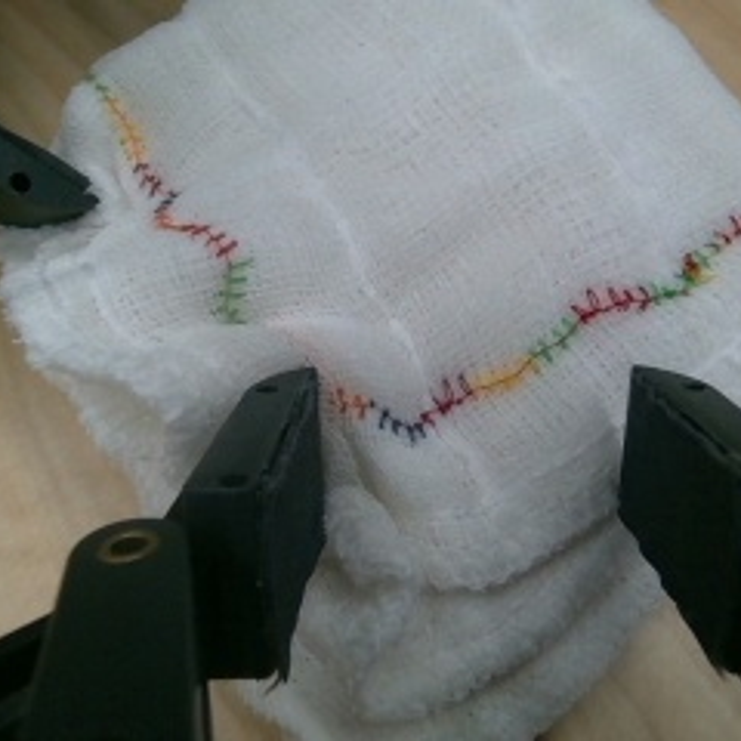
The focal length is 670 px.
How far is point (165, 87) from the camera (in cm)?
11.0
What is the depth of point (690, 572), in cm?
7.5
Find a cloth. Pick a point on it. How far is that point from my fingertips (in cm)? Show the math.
Where the fingertips would meet: at (468, 409), depth ≈ 11.2 cm
Cloth: at (452, 199), depth ≈ 10.4 cm
Forward = object depth - fingertip depth = 10.4 - 11.2 = -0.8 cm
Right of the fingertips ≈ -0.3 cm
Down from the fingertips ≈ -3.3 cm
Total distance = √(forward² + right² + down²) = √((-0.8)² + (-0.3)² + (-3.3)²) = 3.4 cm
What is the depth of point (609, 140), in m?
0.112
